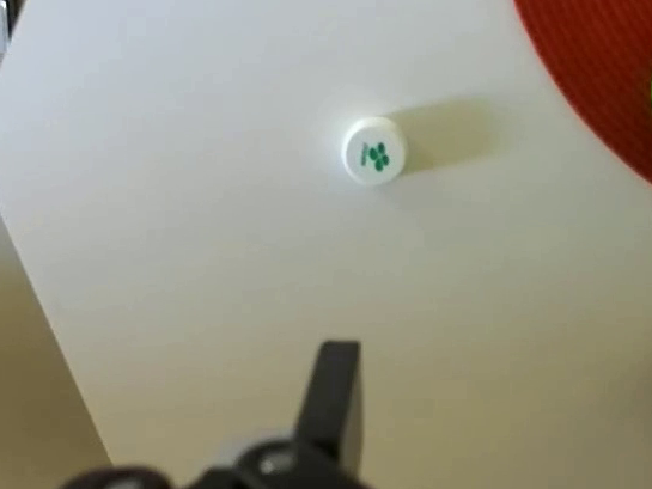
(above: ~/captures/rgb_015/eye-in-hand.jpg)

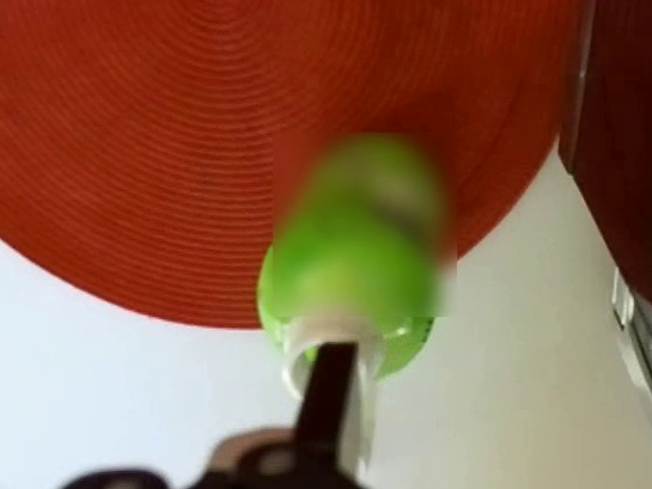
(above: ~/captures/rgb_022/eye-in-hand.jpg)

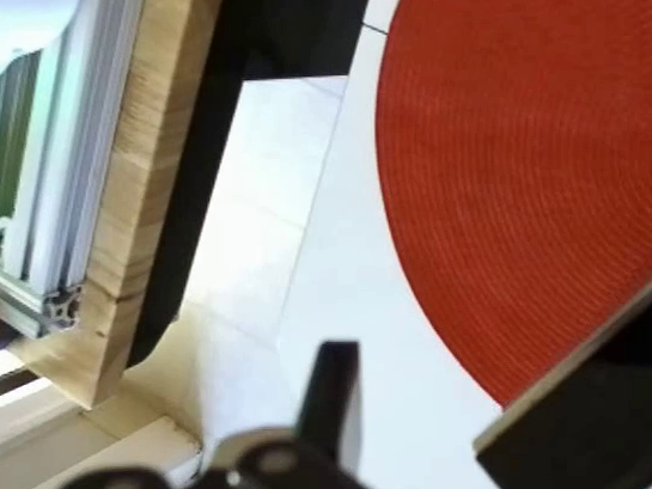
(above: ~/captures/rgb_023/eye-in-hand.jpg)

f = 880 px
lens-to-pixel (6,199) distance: 646 millimetres
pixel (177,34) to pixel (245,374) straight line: 1084 millimetres
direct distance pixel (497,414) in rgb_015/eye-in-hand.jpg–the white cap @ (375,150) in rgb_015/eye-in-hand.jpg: 155 millimetres
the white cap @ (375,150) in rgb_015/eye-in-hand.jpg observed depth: 406 millimetres
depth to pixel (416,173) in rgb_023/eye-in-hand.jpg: 511 millimetres
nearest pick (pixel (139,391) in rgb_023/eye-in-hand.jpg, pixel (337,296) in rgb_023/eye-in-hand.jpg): pixel (337,296) in rgb_023/eye-in-hand.jpg
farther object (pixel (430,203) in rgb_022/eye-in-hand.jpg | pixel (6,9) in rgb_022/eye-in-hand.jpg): pixel (6,9) in rgb_022/eye-in-hand.jpg
